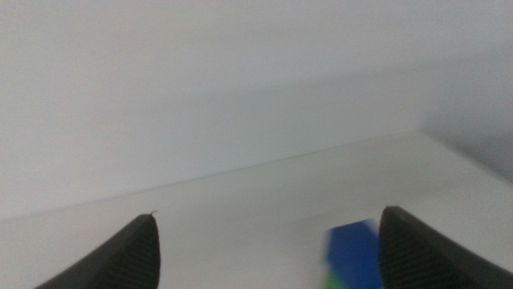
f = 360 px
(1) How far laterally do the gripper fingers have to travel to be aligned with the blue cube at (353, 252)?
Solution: right 9.1cm
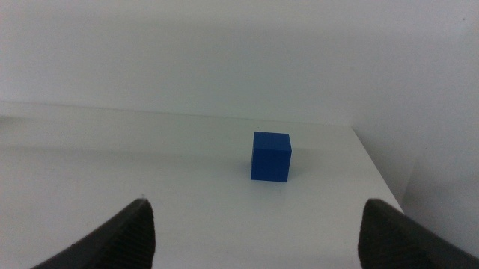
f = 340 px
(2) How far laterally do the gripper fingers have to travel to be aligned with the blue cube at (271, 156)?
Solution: right 3.3cm
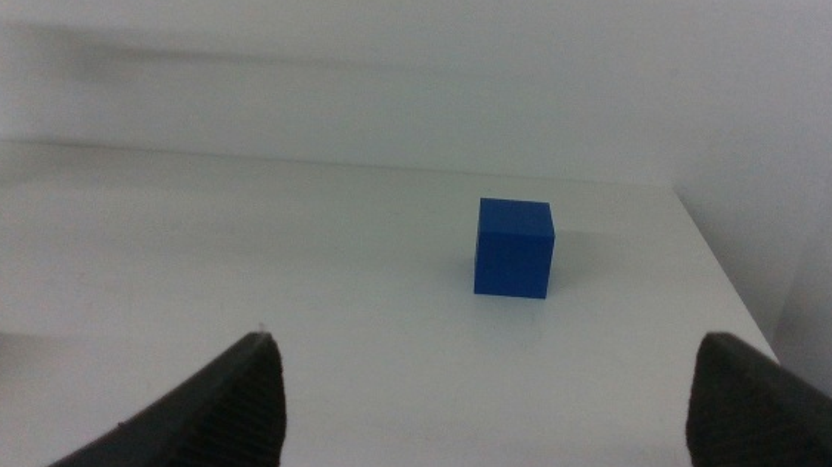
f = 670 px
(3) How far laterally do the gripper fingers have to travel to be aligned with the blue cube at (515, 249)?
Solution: right 3.3cm
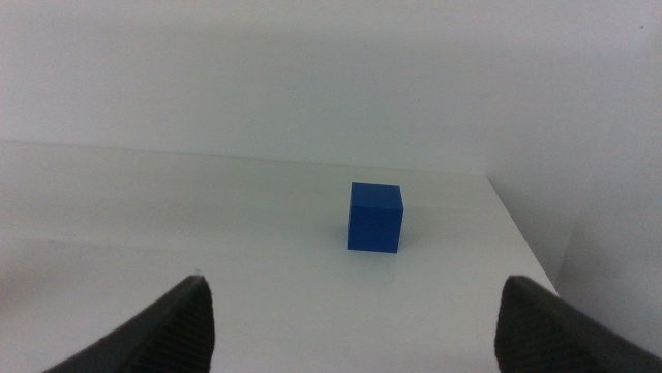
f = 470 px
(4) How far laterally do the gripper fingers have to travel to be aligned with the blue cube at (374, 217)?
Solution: right 3.3cm
